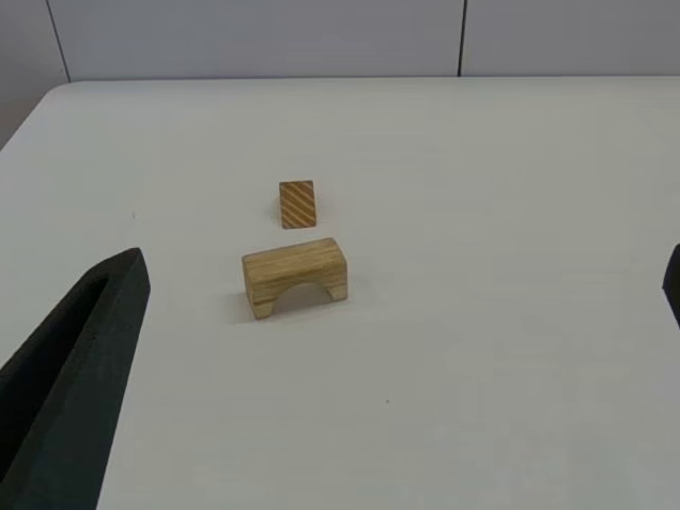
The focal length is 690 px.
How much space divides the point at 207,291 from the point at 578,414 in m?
0.239

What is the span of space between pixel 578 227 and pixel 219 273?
0.258 m

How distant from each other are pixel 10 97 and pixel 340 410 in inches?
21.99

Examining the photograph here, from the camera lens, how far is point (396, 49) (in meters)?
0.688

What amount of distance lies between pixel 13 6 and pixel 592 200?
0.558m

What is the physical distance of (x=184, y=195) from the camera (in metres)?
0.543

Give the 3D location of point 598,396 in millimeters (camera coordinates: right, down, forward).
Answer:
(142, 78, 370)

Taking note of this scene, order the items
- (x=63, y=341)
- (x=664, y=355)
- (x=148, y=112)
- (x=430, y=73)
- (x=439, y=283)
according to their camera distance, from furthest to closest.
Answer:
(x=430, y=73) → (x=148, y=112) → (x=439, y=283) → (x=664, y=355) → (x=63, y=341)

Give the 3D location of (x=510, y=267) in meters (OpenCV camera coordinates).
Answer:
(0.115, 0.009, 0.463)

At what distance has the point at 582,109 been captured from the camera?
646 millimetres

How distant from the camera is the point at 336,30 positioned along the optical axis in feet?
2.221

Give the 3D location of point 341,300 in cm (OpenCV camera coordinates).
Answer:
(0.1, 3.0, 43.8)

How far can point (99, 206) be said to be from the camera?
0.531m

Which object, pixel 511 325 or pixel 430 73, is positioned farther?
pixel 430 73

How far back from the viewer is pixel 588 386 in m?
0.376

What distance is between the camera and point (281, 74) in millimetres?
708

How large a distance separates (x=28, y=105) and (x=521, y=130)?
1.652 feet

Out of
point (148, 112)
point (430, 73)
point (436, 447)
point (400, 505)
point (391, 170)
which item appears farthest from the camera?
point (430, 73)

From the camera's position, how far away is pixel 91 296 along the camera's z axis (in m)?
0.110

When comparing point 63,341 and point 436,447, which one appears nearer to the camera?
point 63,341

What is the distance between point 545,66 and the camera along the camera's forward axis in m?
0.699

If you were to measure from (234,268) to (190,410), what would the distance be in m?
0.122

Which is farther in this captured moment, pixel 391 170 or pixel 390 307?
pixel 391 170
